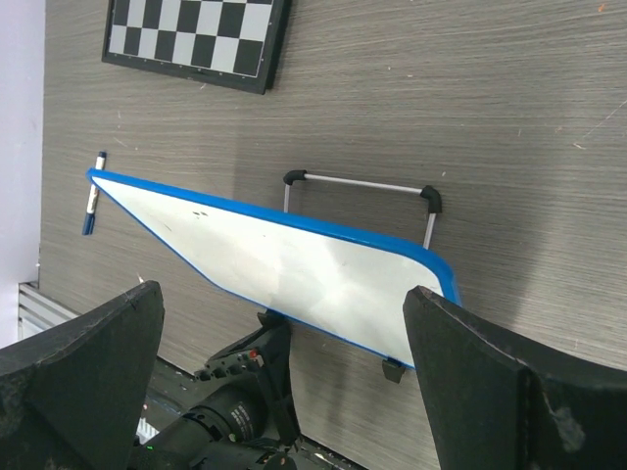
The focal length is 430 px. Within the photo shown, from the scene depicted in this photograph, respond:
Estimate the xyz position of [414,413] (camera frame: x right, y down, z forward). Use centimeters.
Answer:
(9.2, 16.2, 38.6)

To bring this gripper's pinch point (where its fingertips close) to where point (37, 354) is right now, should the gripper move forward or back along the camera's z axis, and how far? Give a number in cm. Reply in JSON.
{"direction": "back", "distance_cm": 6.9}

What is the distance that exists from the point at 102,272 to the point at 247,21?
44.7 centimetres

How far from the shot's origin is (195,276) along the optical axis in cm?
53.5

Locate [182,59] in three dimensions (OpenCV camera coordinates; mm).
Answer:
(-156, -210, 499)

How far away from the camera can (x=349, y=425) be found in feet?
1.389

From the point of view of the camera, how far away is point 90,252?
2.212ft

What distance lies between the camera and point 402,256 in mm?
184

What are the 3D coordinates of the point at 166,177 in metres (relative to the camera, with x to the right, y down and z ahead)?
(-0.198, -0.077, 0.559)

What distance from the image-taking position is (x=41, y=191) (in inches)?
30.12

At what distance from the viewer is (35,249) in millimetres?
840

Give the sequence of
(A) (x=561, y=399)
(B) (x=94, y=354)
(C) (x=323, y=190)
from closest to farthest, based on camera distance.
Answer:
(A) (x=561, y=399) → (B) (x=94, y=354) → (C) (x=323, y=190)

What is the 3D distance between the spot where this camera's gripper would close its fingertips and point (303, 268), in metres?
0.109

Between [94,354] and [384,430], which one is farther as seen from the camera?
[384,430]

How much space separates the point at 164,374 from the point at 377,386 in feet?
1.077

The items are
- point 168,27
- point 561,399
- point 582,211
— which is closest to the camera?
point 561,399

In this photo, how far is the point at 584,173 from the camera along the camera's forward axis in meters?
0.307

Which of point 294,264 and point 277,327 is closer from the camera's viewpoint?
point 294,264

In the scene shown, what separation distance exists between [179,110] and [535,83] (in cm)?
40.2

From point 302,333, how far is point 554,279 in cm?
24.1

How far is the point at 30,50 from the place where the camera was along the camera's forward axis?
2.482 feet

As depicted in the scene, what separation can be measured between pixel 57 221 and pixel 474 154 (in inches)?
27.60

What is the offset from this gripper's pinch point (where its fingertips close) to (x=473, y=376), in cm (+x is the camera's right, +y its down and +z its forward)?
(4.7, 1.2, -5.2)

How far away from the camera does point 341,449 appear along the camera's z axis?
431mm

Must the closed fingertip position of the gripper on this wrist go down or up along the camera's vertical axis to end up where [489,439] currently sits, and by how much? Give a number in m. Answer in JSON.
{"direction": "down", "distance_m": 0.023}

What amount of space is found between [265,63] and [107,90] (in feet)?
1.068

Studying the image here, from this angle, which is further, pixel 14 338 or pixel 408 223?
pixel 14 338
